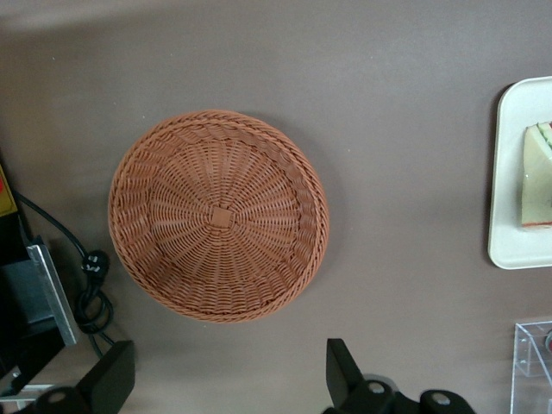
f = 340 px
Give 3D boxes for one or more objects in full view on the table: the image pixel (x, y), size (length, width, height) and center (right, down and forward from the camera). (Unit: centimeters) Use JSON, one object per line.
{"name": "brown wicker basket", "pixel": [217, 216], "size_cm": [28.1, 28.0, 5.8], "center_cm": [-7.6, 1.8, 46.5]}

